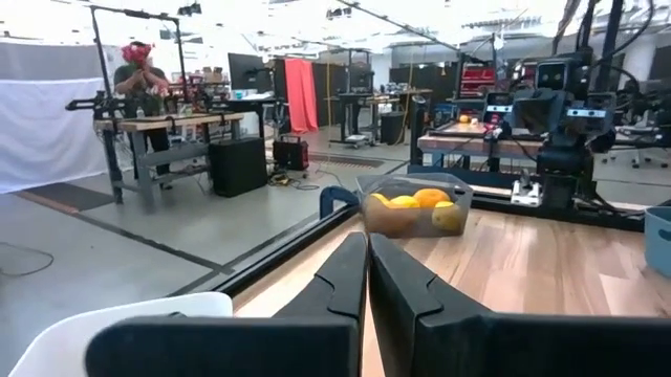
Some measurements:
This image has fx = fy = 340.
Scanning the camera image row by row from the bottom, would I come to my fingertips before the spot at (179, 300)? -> no
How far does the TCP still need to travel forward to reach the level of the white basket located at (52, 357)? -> approximately 8.9 cm
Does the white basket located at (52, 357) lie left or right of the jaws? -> left
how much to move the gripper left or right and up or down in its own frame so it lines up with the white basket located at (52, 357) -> 21.5 cm left; 13.9 cm down
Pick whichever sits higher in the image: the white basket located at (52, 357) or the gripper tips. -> the gripper tips
